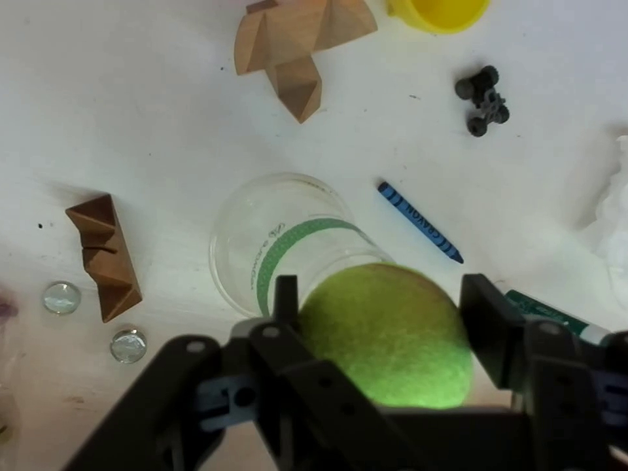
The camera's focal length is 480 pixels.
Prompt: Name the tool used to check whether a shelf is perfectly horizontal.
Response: A spirit level.

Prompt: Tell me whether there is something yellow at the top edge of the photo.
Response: Yes, part of a yellow container is visible there.

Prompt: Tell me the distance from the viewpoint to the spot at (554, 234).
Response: 362 mm

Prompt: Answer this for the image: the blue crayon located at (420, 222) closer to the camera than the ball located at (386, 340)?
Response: no

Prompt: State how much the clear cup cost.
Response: Can't tell from the photo.

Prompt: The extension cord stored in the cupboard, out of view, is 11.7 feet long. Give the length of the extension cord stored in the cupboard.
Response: The extension cord is 11.7 feet long.

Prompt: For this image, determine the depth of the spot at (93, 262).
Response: 241 mm

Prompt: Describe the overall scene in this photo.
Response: A black gripper holds a fuzzy yellow-green ball above a white surface. Scattered on the surface are a clear cup with a green band, a crayon, brown angular pieces, two clear glass-like gems and a small dark wheeled toy. Part of a yellow container shows at the top edge.

